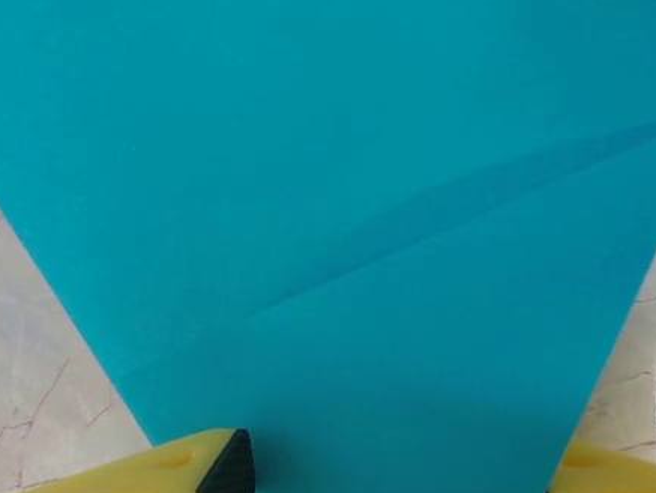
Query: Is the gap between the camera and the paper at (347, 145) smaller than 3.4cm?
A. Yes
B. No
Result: B
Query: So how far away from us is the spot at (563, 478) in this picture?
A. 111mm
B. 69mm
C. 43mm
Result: B
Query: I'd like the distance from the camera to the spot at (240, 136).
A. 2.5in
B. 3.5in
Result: B
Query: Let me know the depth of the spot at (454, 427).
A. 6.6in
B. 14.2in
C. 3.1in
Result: C
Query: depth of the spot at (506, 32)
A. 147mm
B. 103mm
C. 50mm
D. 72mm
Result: D
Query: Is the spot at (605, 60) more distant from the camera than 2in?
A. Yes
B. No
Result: A
